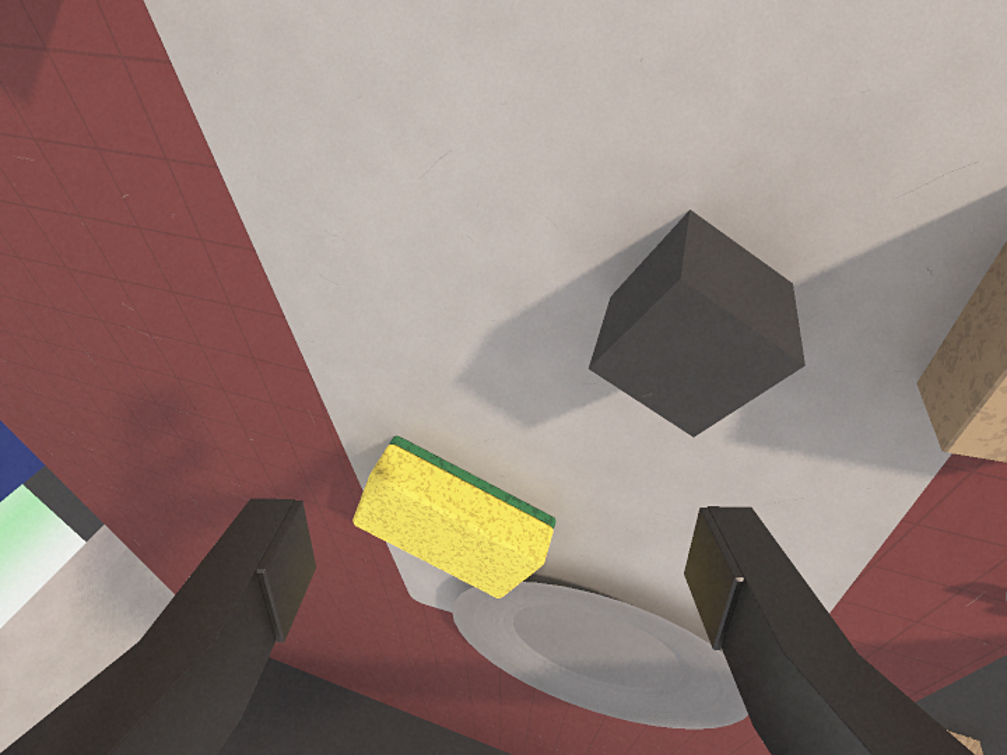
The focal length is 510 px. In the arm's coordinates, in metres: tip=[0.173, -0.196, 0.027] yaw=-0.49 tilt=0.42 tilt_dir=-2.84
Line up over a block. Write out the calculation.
Block: pixel (698, 329)
Spot straight below the gripper: (607, 243)
Error right in the picture ≈ 0.033 m
Error up in the picture ≈ 0.002 m
Picture right, in the arm's axes = (cos(yaw), sin(yaw)) = (cos(-0.49), sin(-0.49)) = (0.882, -0.471)
Picture up, in the arm's axes = (-sin(yaw), cos(yaw)) = (0.471, 0.882)
Move = error right * picture right + error up * picture up = 0.033 * (0.882, -0.471) + 0.002 * (0.471, 0.882) = (0.030, -0.014) m
Target = tip + move = (0.173, -0.196) + (0.030, -0.014) = (0.203, -0.210) m
Length of the move = sqrt(0.030^2 + (-0.014)^2) = 0.033 m
Lined up already (within 0.02 m)? 0.033 >= 0.02, so no
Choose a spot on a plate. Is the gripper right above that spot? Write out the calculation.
Plate: pixel (602, 655)
Spot straight below the gripper: (607, 243)
Error right in the picture ≈ 0.051 m
Error up in the picture ≈ -0.361 m
Picture right, in the arm's axes = (cos(yaw), sin(yaw)) = (cos(-0.49), sin(-0.49)) = (0.882, -0.471)
Picture up, in the arm's axes = (-sin(yaw), cos(yaw)) = (0.471, 0.882)
Move = error right * picture right + error up * picture up = 0.051 * (0.882, -0.471) + (-0.361) * (0.471, 0.882) = (-0.125, -0.342) m
Target = tip + move = (0.173, -0.196) + (-0.125, -0.342) = (0.048, -0.538) m
Length of the move = sqrt((-0.125)^2 + (-0.342)^2) = 0.364 m
Lined up (within 0.02 m)? 0.364 >= 0.02, so no
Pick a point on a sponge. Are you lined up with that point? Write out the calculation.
Sponge: pixel (453, 519)
Spot straight below the gripper: (607, 243)
Error right in the picture ≈ -0.057 m
Error up in the picture ≈ -0.167 m
Picture right, in the arm's axes = (cos(yaw), sin(yaw)) = (cos(-0.49), sin(-0.49)) = (0.882, -0.471)
Picture up, in the arm's axes = (-sin(yaw), cos(yaw)) = (0.471, 0.882)
Move = error right * picture right + error up * picture up = -0.057 * (0.882, -0.471) + (-0.167) * (0.471, 0.882) = (-0.129, -0.120) m
Target = tip + move = (0.173, -0.196) + (-0.129, -0.120) = (0.044, -0.316) m
Length of the move = sqrt((-0.129)^2 + (-0.120)^2) = 0.176 m
Lined up (within 0.02 m)? 0.176 >= 0.02, so no
